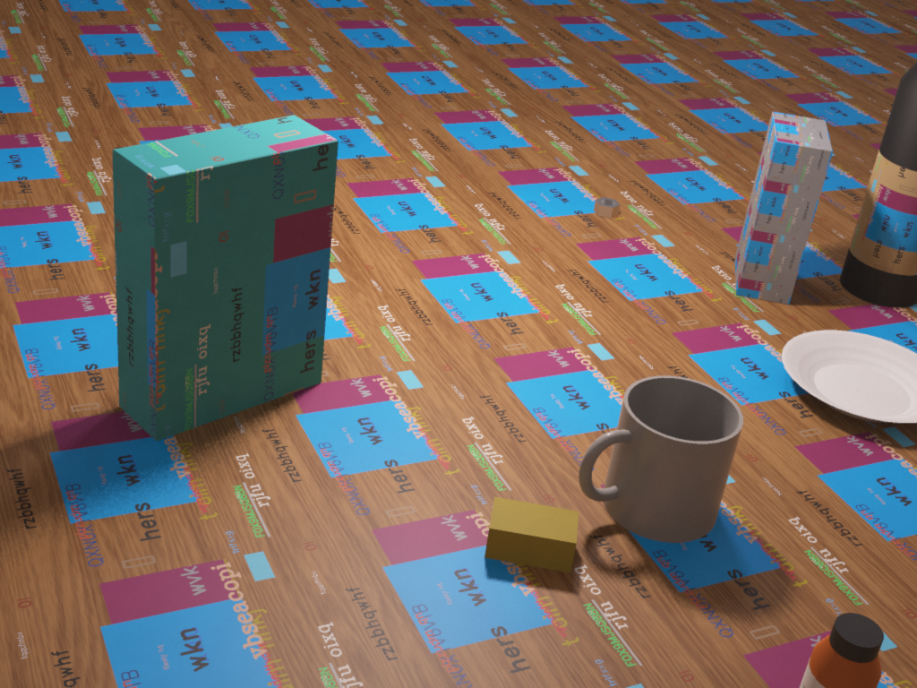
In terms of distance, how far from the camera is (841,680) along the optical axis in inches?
30.23

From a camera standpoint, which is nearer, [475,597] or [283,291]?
[475,597]

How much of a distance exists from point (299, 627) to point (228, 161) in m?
0.340

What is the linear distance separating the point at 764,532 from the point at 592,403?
0.668 ft

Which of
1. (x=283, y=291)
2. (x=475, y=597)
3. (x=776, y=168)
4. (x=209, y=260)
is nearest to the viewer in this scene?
(x=475, y=597)

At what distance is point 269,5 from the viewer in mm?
2033

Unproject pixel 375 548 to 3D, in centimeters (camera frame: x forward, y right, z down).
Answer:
(91.9, -6.1, 15.0)

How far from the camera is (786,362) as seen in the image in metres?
1.184

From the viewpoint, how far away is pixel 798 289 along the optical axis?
1.367m

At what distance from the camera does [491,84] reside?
182.8 centimetres

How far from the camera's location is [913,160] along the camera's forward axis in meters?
1.276

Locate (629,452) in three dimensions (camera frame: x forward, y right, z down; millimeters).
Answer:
(949, 129, 82)

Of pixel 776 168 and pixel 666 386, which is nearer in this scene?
pixel 666 386

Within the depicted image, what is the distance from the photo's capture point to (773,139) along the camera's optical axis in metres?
1.274

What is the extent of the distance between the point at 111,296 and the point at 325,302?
25.1 centimetres

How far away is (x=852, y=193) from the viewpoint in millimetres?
1628

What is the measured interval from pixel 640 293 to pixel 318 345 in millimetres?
398
